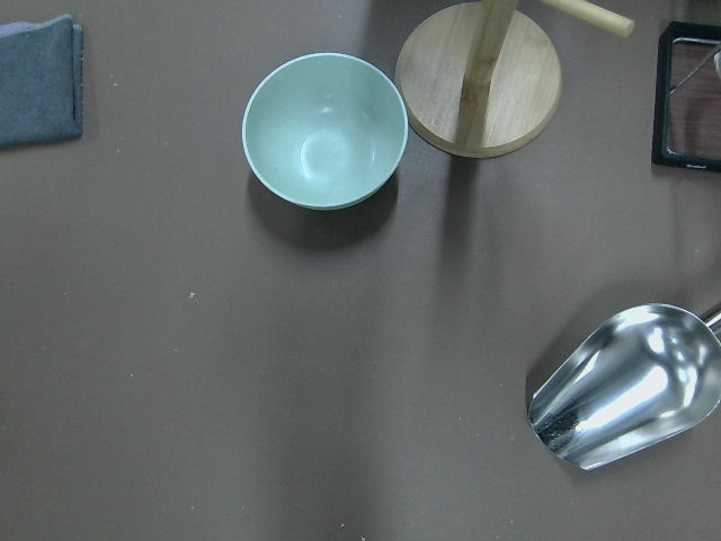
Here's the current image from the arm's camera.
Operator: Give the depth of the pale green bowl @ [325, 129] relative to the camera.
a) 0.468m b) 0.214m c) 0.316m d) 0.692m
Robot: a) 0.468m
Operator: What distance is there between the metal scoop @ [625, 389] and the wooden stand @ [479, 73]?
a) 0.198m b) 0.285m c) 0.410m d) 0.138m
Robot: b) 0.285m
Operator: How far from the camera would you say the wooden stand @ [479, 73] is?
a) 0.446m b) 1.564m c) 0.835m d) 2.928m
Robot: a) 0.446m
